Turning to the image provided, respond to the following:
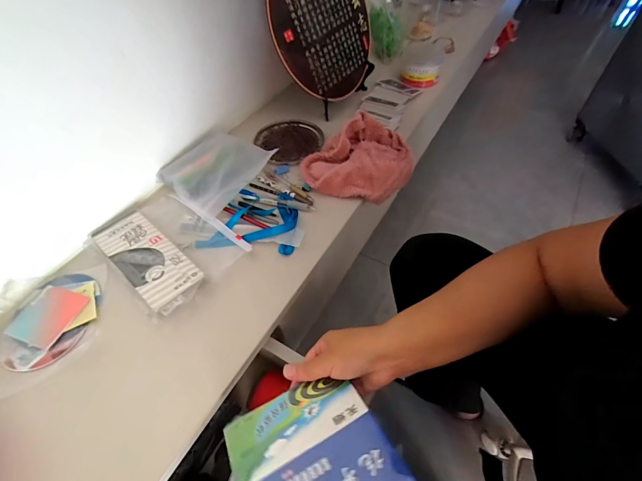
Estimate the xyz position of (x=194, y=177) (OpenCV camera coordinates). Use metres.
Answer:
(-0.222, -0.111, 0.582)

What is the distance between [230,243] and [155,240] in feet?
0.383

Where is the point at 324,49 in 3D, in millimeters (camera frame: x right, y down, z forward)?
(7, -374, 649)

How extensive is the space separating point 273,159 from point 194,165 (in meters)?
0.150

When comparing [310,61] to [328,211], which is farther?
[310,61]

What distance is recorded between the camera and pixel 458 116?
4.873 ft

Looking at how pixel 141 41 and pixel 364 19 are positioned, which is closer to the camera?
pixel 364 19

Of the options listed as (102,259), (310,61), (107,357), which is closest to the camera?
(107,357)

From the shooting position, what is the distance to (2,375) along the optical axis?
0.419 meters

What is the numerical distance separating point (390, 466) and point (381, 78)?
748mm

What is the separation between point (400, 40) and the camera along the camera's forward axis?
0.777m

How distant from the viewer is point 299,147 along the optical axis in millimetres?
681

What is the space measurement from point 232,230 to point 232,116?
0.383 meters

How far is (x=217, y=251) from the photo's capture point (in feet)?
1.724

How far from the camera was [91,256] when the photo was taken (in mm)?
523

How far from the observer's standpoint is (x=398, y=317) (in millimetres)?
355

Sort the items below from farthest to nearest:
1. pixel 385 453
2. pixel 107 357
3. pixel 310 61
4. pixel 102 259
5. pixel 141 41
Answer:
pixel 141 41 > pixel 310 61 > pixel 102 259 > pixel 107 357 > pixel 385 453

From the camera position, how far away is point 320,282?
647mm

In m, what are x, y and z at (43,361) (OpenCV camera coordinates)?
(-0.359, 0.156, 0.429)

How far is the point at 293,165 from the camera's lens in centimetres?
65.5

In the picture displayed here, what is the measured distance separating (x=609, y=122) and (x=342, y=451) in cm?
124.7

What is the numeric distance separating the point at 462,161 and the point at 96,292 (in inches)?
65.63

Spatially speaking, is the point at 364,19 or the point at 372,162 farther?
the point at 364,19
